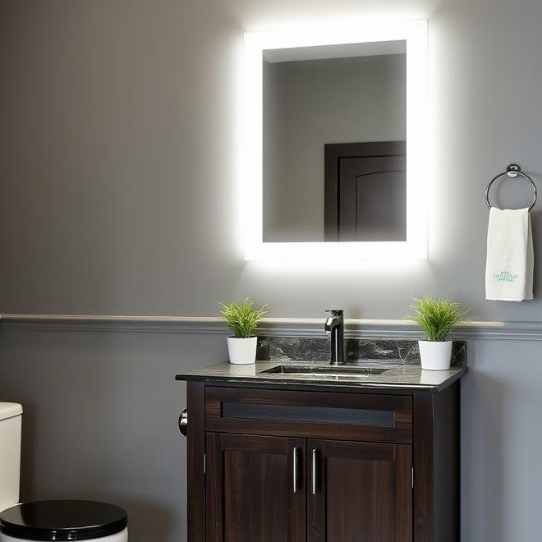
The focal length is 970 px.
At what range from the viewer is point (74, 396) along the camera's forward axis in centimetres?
355

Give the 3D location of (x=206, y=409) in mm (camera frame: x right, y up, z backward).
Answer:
(-194, -417, -2893)

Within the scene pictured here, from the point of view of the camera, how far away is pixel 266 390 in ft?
9.27

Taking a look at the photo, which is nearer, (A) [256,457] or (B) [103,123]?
(A) [256,457]

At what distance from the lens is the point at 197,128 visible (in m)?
3.39

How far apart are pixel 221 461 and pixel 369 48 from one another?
1.42 m

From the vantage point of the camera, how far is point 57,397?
3.57m

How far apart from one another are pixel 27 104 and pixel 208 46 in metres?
0.74

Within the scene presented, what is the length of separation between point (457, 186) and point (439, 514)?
1.04m

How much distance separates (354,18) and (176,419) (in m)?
1.51

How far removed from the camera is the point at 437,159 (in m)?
3.16

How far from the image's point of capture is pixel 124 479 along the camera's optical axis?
3.49 m

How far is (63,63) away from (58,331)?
0.99 m

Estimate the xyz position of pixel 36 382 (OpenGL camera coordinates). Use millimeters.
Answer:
(-880, -418, -3590)

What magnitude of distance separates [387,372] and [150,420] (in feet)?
3.08

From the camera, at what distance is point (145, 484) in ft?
11.4

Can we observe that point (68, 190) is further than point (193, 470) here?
Yes

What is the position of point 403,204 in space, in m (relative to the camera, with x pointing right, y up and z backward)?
(0.43, 0.22, -3.18)

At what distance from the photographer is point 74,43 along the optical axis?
3537mm

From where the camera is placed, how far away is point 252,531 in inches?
112

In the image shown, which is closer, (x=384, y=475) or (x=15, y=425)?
(x=384, y=475)
